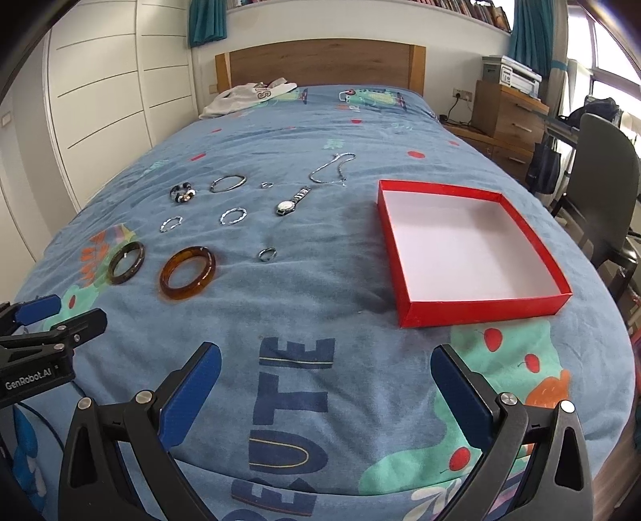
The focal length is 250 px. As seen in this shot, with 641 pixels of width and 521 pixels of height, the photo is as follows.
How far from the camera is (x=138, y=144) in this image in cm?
103.8

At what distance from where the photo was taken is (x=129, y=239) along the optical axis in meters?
0.309

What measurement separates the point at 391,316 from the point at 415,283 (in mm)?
48

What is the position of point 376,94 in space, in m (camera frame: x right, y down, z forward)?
(0.290, -1.034, 1.134)

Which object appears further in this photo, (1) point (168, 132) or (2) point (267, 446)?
(1) point (168, 132)

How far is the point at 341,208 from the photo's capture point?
0.320m

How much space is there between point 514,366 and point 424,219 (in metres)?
0.221

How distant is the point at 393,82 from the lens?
133.8 cm

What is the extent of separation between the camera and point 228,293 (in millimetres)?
234

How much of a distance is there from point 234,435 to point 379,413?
0.361 feet

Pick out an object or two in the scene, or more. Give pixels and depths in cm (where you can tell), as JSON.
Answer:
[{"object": "dark chair", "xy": [605, 167]}, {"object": "empty red box", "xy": [468, 248], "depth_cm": 27.3}]

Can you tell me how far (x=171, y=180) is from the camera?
44.1 cm

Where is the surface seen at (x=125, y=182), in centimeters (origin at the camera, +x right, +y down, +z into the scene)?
(-61.4, -27.8, 52.9)

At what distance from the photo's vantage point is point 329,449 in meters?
0.144

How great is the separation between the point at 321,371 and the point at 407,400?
7.1cm

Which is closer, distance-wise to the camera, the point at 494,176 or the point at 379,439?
the point at 379,439

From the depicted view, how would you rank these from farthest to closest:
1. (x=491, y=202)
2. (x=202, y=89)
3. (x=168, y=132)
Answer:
1. (x=202, y=89)
2. (x=168, y=132)
3. (x=491, y=202)

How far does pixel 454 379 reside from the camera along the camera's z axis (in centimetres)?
7.9
